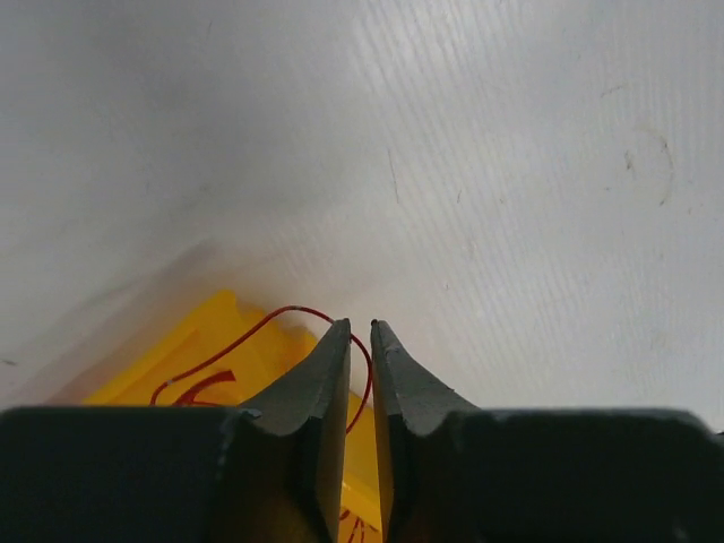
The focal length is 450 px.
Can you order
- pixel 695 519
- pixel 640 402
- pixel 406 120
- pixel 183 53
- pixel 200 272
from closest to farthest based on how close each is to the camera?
pixel 695 519 < pixel 183 53 < pixel 406 120 < pixel 200 272 < pixel 640 402

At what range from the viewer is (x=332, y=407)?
0.289 ft

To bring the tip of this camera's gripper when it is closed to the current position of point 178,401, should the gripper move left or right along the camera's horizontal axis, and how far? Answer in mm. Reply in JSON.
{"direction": "left", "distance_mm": 73}

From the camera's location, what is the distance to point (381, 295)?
0.710 feet

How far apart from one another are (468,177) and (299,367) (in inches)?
4.88

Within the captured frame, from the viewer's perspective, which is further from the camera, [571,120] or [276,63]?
[571,120]

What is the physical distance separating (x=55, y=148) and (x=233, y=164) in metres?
0.065

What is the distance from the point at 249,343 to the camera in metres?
0.170

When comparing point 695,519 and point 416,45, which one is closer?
point 695,519

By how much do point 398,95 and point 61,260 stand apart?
0.157 m

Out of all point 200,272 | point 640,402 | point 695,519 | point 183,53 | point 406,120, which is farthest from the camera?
point 640,402

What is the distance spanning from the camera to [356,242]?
20.0cm

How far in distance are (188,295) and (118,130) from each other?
75mm

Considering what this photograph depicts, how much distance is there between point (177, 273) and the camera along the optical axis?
0.647ft

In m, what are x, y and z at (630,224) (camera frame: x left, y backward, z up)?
(-0.127, -0.211, 0.026)

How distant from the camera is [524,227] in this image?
0.674 ft

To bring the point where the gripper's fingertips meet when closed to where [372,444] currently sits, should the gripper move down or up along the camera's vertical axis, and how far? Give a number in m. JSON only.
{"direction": "down", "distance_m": 0.063}

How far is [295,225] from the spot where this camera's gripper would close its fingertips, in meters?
0.065

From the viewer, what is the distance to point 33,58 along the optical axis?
0.150 m

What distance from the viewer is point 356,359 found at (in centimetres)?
23.5

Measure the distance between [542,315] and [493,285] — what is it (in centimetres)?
3.6

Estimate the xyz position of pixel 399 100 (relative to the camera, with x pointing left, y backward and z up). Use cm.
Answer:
(-1.3, -17.0, 6.9)

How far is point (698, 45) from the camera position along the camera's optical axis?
0.564 ft

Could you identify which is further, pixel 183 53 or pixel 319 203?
pixel 319 203

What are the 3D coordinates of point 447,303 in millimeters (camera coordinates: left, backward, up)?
(-41, -223, -13)

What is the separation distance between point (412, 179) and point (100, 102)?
12.1 cm

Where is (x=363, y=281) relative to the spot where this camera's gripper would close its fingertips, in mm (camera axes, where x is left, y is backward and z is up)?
(-1, -61, 16)
